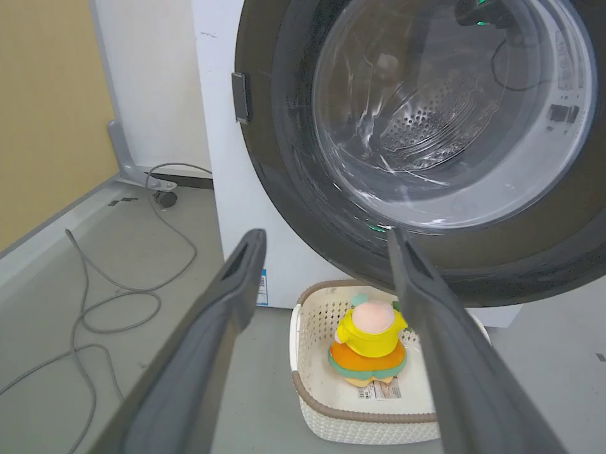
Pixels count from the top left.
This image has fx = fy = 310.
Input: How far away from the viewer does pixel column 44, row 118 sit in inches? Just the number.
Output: 31.4
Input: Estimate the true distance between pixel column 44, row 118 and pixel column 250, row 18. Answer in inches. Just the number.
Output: 29.0
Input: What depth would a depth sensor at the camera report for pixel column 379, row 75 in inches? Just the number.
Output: 17.0
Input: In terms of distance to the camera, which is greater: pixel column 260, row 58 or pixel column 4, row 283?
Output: pixel column 4, row 283
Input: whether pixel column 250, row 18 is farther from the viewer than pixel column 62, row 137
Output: No.
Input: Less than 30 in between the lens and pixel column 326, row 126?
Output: Yes.
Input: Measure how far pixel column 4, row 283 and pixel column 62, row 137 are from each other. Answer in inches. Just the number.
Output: 15.3
